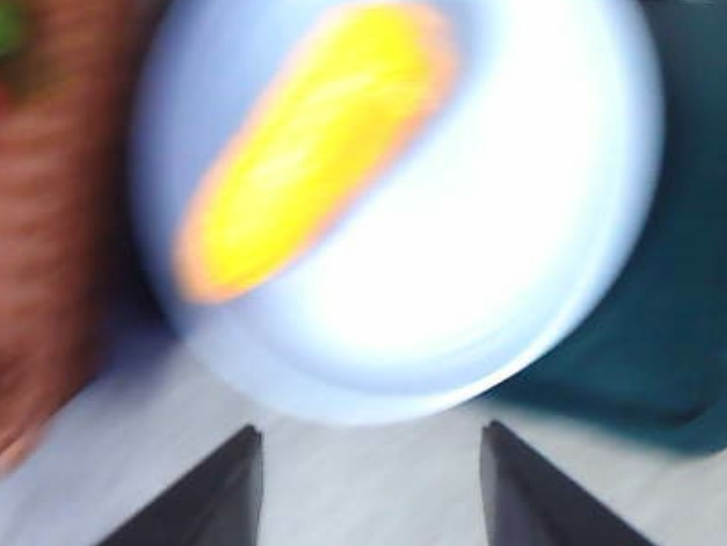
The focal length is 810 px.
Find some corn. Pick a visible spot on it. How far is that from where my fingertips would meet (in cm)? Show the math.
Where the fingertips would meet: at (376, 449), depth ≈ 12.3 cm
Corn: at (316, 146), depth ≈ 28.1 cm
Ahead = object depth - fingertip depth = 28.1 - 12.3 = 15.8 cm
Right of the fingertips ≈ -1.9 cm
Down from the fingertips ≈ -6.7 cm
Distance = √(ahead² + right² + down²) = √(15.8² + (-1.9)² + (-6.7)²) = 17.3 cm
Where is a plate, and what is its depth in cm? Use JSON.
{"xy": [553, 236], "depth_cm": 28.0}
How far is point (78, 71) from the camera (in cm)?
32.3
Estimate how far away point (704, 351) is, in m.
0.262
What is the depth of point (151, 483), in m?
0.361
